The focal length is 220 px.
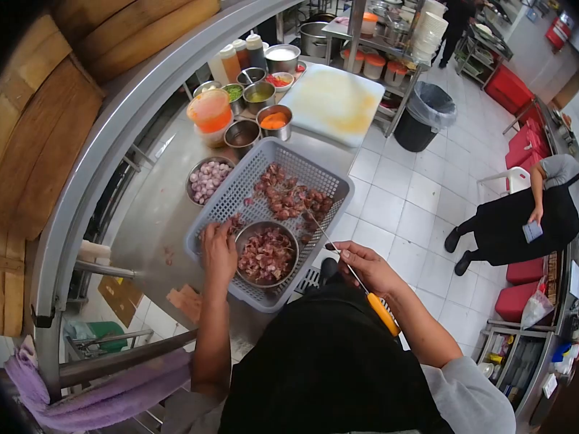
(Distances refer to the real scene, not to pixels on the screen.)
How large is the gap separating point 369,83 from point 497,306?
1.798 metres

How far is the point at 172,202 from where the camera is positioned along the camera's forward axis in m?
0.690

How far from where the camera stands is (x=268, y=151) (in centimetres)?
64.6

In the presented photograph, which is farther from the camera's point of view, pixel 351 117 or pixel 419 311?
pixel 351 117

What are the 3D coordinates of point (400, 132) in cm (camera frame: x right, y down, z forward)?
(87.0, -69.1, 151.7)

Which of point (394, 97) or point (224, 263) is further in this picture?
point (394, 97)

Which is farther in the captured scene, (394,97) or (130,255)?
(394,97)

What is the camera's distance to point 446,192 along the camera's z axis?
1460 mm

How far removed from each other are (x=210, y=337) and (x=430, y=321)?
44.4cm

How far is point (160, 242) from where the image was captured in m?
0.648

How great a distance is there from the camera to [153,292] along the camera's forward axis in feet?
1.958

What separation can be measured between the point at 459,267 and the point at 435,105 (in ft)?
3.993

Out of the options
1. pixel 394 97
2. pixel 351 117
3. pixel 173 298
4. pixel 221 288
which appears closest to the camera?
pixel 221 288

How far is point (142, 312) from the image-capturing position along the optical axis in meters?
1.296

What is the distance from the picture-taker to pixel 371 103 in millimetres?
725

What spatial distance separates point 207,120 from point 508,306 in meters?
2.134

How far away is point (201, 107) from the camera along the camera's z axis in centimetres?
59.9

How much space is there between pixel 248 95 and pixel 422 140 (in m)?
1.418

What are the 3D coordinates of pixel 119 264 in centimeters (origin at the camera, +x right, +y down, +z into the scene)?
(-63.2, 16.4, 62.8)

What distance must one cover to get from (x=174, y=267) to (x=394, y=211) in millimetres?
1412

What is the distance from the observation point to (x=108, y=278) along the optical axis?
132.8cm

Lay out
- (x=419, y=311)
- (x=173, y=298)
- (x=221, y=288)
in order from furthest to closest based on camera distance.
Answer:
(x=173, y=298) → (x=221, y=288) → (x=419, y=311)

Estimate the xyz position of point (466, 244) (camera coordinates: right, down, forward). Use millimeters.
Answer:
(1389, 202, 1328)
